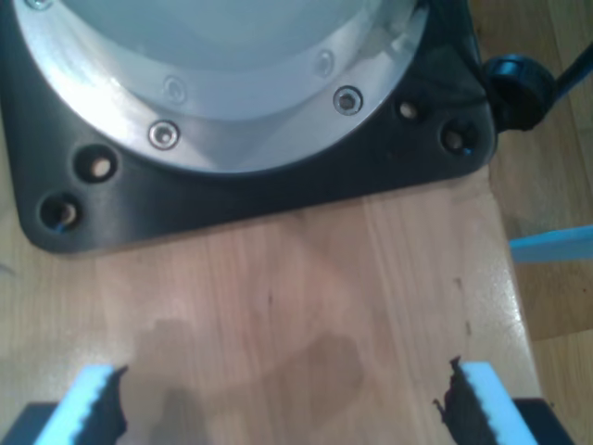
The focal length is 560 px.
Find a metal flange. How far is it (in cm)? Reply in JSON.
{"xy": [233, 75], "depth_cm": 10.2}
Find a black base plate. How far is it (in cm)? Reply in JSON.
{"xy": [279, 195], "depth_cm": 15.9}
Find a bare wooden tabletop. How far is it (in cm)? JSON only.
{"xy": [306, 279], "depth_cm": 17.4}
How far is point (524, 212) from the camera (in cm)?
96.9
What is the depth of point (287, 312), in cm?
17.3
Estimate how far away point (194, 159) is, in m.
0.158
